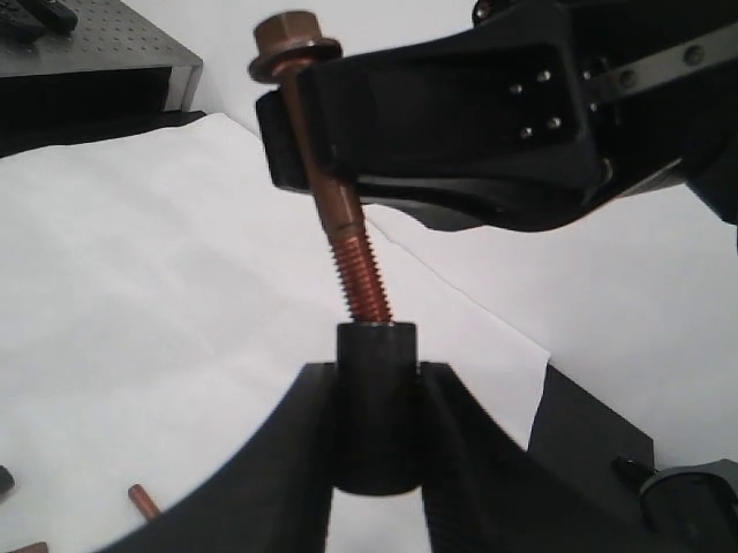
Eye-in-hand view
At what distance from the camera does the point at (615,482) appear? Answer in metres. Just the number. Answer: 0.619
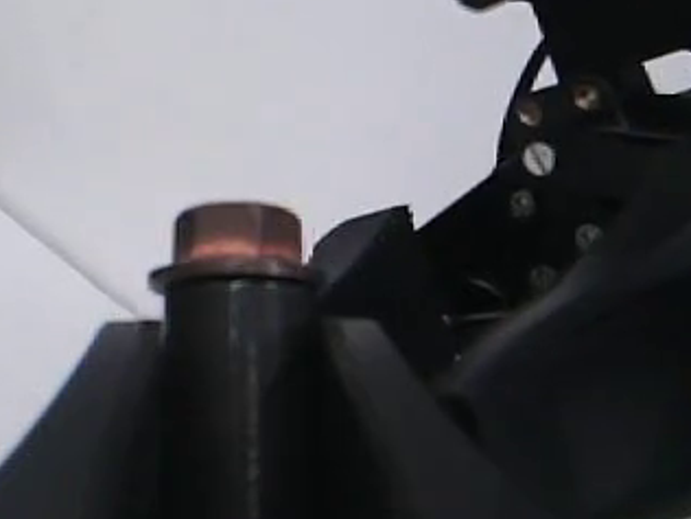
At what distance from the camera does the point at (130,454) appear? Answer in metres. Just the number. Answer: 0.092
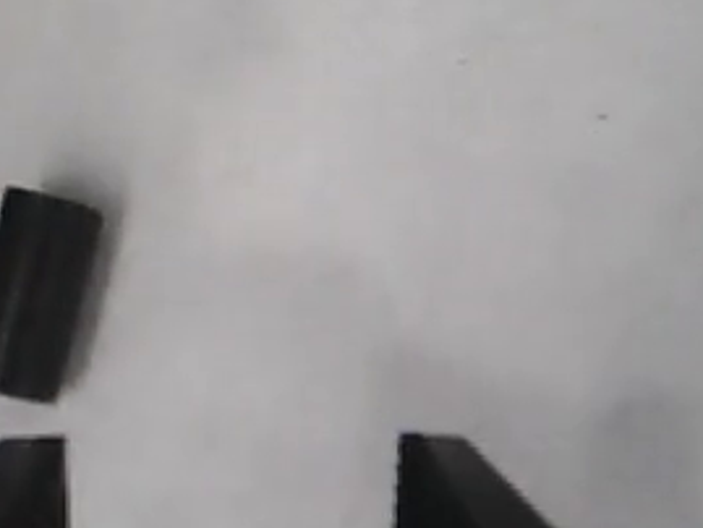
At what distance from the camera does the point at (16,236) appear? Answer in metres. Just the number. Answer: 0.207
